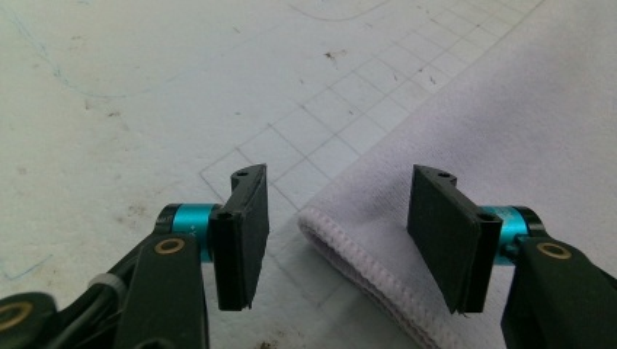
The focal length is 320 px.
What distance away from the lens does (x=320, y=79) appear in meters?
0.167

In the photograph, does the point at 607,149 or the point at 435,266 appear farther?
the point at 607,149

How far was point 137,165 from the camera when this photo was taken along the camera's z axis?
0.132 m

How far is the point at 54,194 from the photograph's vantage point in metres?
0.122

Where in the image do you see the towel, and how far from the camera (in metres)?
(510, 131), 0.156 metres

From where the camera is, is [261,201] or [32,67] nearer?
[261,201]

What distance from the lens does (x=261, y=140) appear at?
0.143 m

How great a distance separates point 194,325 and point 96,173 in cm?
10.7

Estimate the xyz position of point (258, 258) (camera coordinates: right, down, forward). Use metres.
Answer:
(-0.013, 0.022, 0.084)

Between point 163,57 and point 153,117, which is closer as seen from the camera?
point 153,117

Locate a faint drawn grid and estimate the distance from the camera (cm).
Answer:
[320, 115], 15.4 cm

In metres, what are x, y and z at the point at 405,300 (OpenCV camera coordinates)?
(0.027, 0.035, 0.089)

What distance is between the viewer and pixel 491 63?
0.181 metres

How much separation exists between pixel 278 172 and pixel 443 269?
2.98 inches

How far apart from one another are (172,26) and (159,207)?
0.382ft

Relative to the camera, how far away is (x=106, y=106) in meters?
0.147

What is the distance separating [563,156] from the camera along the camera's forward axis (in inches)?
5.71

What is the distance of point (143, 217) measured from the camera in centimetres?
12.0
